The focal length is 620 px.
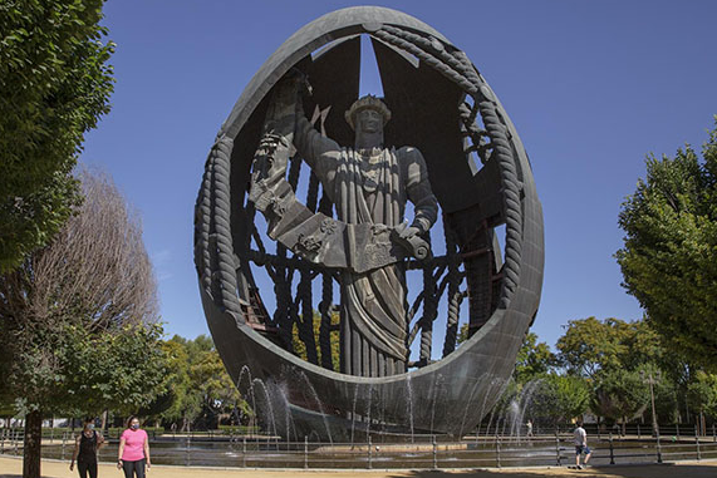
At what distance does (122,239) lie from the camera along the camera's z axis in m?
9.92

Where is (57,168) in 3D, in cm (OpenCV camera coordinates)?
(-321, -75, 659)

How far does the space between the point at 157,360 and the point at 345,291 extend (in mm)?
10715

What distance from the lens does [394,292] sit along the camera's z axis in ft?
64.7

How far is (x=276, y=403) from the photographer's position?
1729 cm

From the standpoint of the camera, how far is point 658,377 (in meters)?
40.7

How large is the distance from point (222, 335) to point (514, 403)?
23.7m

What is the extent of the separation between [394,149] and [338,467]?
11.1 meters

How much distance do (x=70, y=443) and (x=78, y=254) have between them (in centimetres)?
1933

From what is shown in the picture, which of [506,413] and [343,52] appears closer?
[343,52]

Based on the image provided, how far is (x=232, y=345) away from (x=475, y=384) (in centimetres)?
681

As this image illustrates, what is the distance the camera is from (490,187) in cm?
2202

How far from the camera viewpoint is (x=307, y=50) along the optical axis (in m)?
19.3

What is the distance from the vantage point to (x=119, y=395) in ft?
28.7

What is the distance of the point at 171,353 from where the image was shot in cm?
4135

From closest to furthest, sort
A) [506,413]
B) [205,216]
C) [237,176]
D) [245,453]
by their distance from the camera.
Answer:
1. [245,453]
2. [205,216]
3. [237,176]
4. [506,413]

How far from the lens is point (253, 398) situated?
17.8 metres

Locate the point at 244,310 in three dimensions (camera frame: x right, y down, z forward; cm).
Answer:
(-376, 235, 2034)

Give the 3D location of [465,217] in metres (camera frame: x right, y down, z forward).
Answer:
(3.99, -0.80, 23.51)

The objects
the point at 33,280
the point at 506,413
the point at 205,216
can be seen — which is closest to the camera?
the point at 33,280

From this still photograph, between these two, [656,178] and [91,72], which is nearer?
[91,72]

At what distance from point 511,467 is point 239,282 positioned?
1050 centimetres

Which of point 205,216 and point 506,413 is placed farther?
point 506,413
